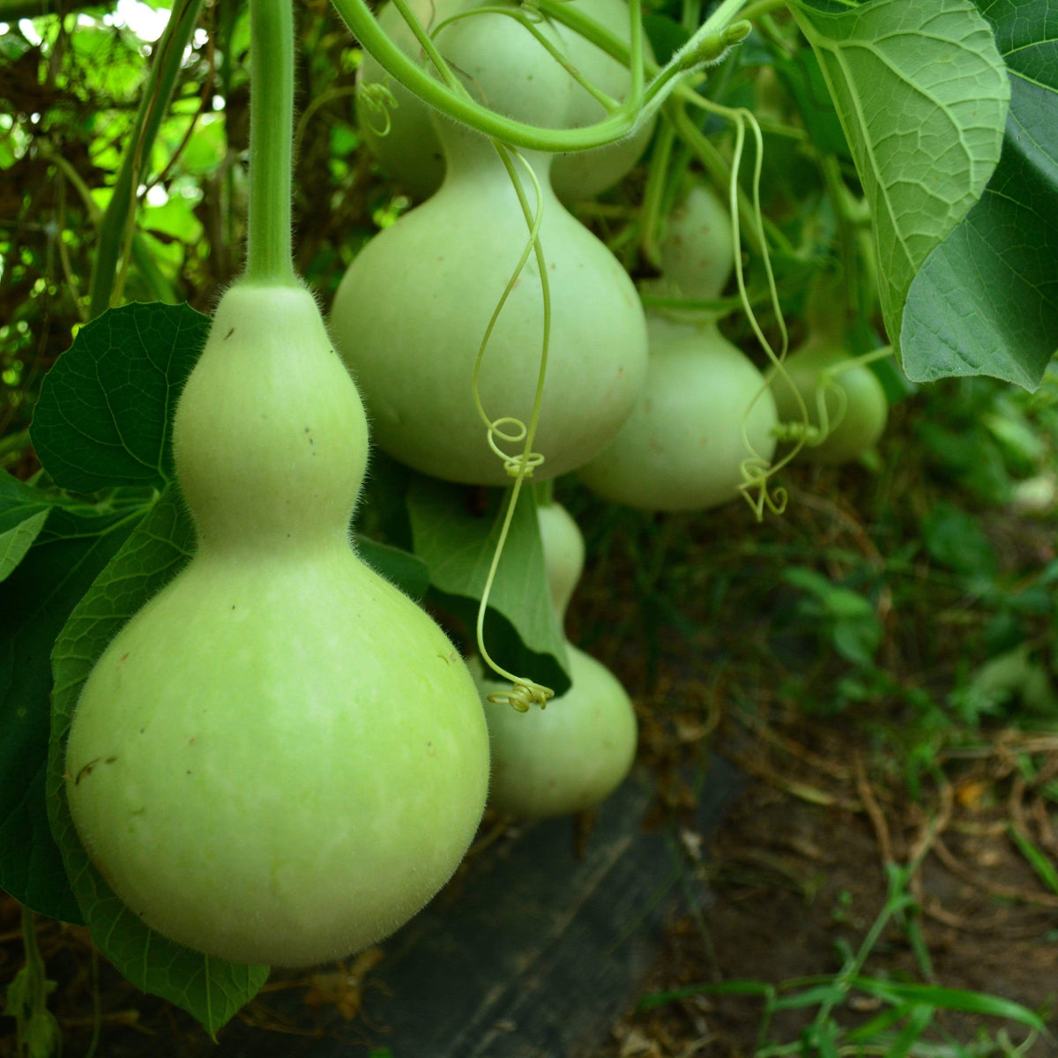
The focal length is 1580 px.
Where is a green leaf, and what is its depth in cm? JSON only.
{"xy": [90, 889], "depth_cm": 58.2}
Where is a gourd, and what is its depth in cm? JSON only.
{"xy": [277, 683], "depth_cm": 52.0}
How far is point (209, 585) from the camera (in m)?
0.553
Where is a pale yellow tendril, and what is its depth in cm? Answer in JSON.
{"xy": [518, 433], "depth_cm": 64.1}
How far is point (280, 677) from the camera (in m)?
0.522
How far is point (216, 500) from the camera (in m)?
0.549
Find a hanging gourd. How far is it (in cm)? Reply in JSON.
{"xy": [465, 286], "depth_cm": 62.5}
